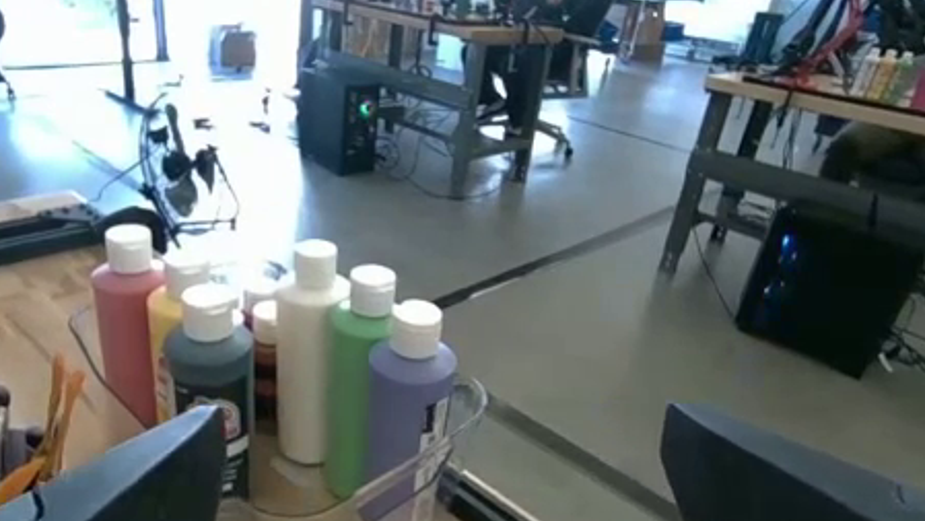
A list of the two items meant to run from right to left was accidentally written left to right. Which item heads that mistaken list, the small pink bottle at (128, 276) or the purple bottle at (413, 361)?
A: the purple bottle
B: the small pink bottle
B
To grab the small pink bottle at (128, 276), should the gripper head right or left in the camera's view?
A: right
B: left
B
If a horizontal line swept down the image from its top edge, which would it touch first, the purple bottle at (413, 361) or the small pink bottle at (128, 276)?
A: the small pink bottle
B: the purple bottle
A
